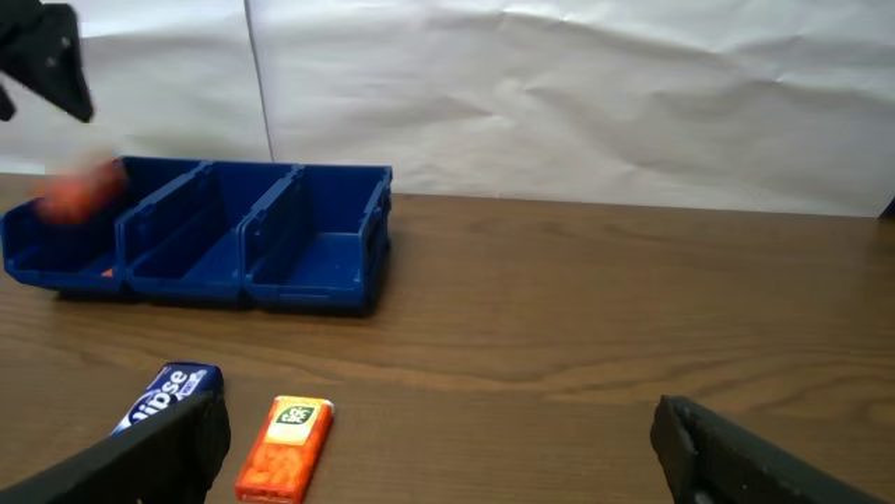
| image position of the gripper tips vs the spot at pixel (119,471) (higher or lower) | higher |
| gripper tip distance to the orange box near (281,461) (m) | 0.199 |
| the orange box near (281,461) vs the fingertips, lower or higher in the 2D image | lower |
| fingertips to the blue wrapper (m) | 0.260 |
